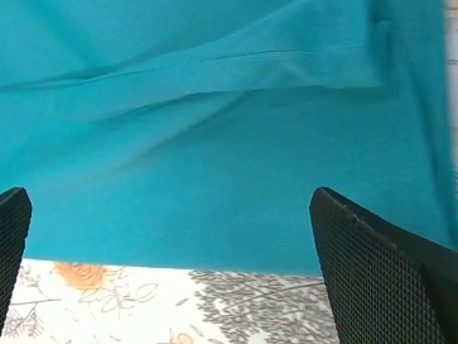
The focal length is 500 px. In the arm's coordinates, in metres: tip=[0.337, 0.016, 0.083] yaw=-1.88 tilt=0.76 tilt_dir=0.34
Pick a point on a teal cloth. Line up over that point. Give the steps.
Teal cloth: pixel (170, 30)
Spot straight below the gripper: (255, 138)
Gap right in the image ≈ -0.040 m
Gap up in the image ≈ 0.043 m
Image right, in the arm's axes = (cos(yaw), sin(yaw)) = (cos(-1.88), sin(-1.88)) = (-0.304, -0.953)
Image up, in the arm's axes = (-sin(yaw), cos(yaw)) = (0.953, -0.304)
Move = gap right × image right + gap up × image up = -0.040 × (-0.304, -0.953) + 0.043 × (0.953, -0.304) = (0.053, 0.025) m
Goal = tip + move = (0.337, 0.016) + (0.053, 0.025) = (0.390, 0.041) m
Length of the move = √(0.053² + 0.025²) = 0.059 m
Already lined up (within 0.02 m)? 0.059 ≥ 0.02, so no
